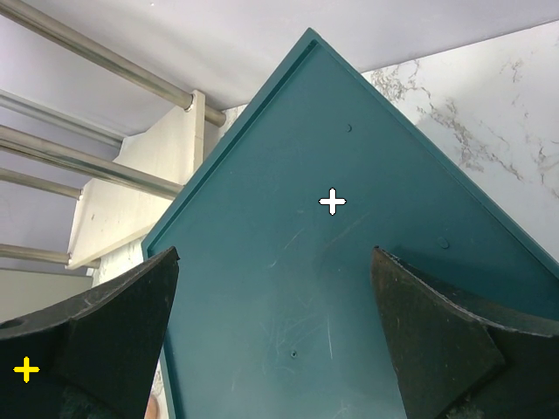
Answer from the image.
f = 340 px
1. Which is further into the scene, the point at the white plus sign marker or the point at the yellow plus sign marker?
the point at the white plus sign marker
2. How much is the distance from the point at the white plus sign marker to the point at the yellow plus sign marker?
about 146 millimetres
